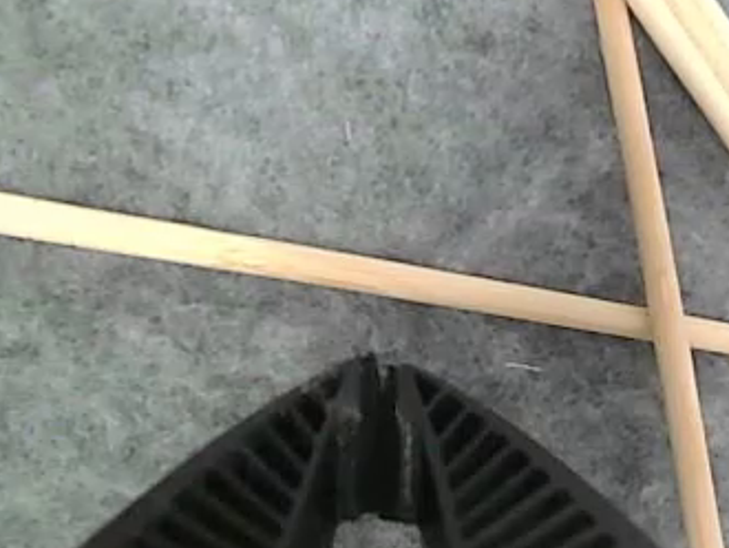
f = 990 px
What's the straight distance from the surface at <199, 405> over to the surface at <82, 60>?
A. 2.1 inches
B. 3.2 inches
A
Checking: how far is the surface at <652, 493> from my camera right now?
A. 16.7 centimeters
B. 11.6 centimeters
A
